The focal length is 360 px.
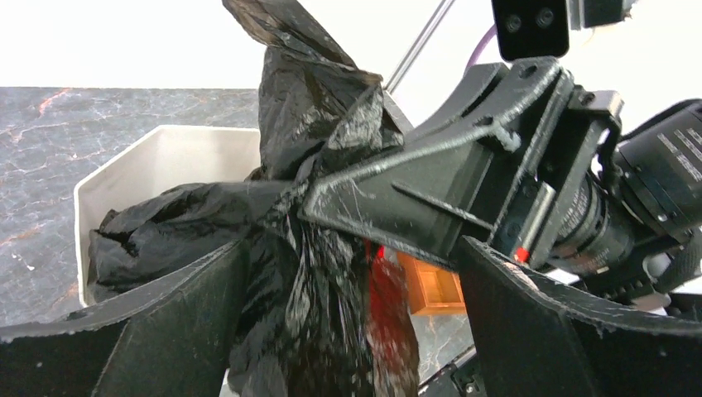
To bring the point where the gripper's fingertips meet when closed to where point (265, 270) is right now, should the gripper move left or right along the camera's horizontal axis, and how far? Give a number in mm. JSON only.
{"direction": "left", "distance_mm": 34}

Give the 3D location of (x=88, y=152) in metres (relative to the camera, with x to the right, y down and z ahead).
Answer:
(-0.423, -0.074, 0.557)

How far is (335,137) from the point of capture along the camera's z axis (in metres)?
0.132

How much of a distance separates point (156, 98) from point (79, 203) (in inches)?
20.32

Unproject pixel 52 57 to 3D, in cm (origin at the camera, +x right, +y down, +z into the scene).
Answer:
(-49.8, -23.3, 58.0)

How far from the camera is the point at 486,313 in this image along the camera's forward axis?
114 mm

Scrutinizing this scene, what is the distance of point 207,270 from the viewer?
0.106m

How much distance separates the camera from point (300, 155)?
14.8cm

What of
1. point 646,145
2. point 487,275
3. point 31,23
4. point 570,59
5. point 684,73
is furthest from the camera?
point 570,59

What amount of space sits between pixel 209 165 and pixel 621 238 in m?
0.338

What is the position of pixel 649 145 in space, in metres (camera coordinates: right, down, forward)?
(0.151, -0.028, 0.182)

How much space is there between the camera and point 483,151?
0.155 metres

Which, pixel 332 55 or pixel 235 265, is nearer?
pixel 235 265

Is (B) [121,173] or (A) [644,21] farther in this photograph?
(A) [644,21]

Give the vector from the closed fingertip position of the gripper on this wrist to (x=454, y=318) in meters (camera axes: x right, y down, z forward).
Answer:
(0.196, 0.215, 0.555)

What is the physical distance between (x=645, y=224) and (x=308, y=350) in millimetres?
202

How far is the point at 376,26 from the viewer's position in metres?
0.888

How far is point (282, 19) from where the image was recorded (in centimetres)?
16.1

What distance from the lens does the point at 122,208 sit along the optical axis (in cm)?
28.8

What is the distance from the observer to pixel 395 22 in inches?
35.88

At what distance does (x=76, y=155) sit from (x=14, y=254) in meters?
0.171

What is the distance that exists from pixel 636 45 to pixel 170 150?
0.803m

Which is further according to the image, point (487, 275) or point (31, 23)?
point (31, 23)

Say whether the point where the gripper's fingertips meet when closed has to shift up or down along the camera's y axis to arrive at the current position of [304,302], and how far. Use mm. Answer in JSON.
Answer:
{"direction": "down", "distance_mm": 20}

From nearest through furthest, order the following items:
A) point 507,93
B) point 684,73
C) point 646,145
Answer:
point 507,93, point 646,145, point 684,73

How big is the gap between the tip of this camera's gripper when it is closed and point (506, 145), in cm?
7.7

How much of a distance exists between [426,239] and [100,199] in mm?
247
